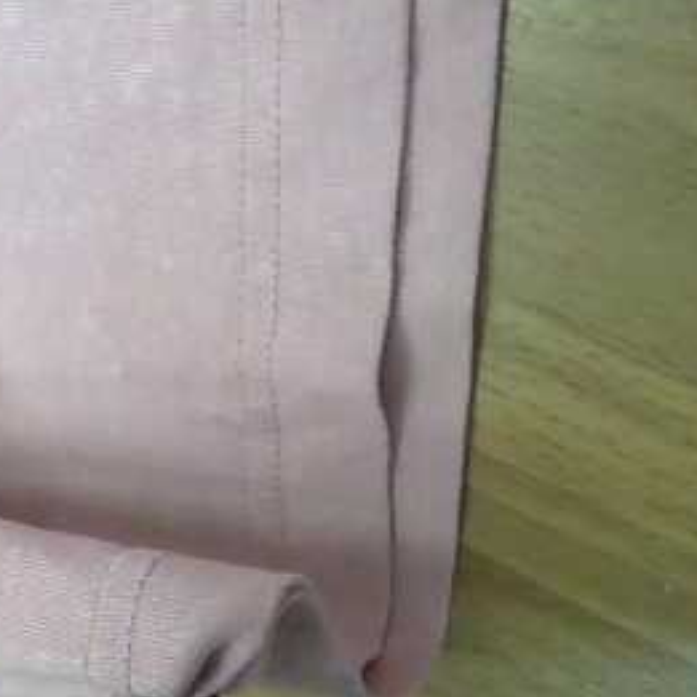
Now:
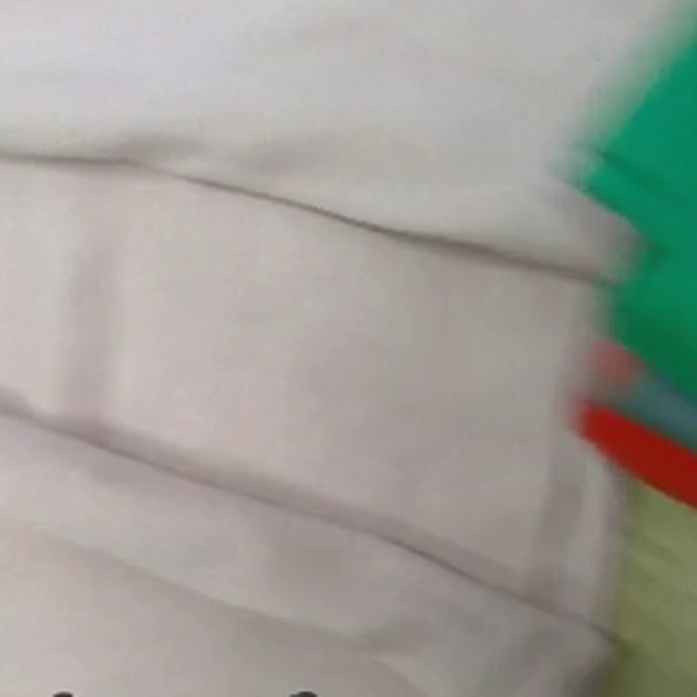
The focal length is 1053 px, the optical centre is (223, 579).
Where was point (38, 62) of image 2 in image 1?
out of view
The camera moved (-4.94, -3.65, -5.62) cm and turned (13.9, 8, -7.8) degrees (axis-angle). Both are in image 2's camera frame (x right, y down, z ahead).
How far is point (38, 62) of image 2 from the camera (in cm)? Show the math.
In image 1: out of view, so can't triangulate
Depth ≈ 23.7 cm
